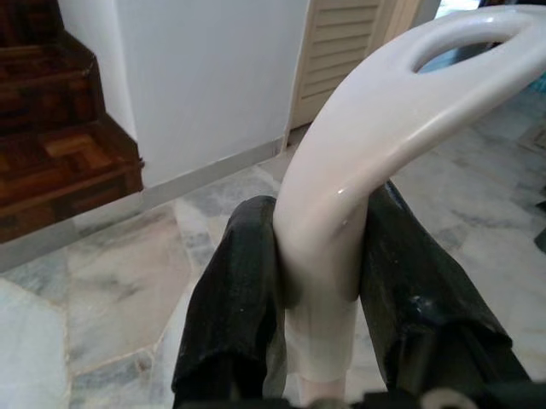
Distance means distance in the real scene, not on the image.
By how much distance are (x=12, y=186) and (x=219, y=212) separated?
20.76 inches

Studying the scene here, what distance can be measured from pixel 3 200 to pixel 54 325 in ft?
0.998

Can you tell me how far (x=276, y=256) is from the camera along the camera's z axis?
70mm

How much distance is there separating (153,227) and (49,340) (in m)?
0.367

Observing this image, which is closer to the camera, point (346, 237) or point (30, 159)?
point (346, 237)

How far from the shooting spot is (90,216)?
91.1cm

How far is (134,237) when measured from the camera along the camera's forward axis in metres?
0.962

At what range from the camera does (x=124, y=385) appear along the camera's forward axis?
70.8cm

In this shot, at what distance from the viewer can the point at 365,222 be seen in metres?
0.070

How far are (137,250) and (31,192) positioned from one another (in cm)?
28.3

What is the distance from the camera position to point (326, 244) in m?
0.066

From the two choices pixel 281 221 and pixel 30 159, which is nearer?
pixel 281 221

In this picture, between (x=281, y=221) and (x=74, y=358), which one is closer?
(x=281, y=221)

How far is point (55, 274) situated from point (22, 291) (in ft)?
0.241

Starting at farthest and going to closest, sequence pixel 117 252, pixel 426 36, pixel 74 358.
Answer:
pixel 117 252
pixel 74 358
pixel 426 36

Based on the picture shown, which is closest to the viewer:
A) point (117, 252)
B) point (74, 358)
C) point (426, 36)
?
point (426, 36)

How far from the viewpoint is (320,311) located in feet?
0.269

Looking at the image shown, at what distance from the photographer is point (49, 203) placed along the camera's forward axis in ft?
2.666

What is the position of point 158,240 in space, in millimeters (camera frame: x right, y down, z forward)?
(-322, 119, 967)

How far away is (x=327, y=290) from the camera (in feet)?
0.251

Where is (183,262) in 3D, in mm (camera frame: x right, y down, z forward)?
(-239, 173, 923)

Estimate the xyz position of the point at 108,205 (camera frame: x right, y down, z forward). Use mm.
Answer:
(-445, 20, 932)
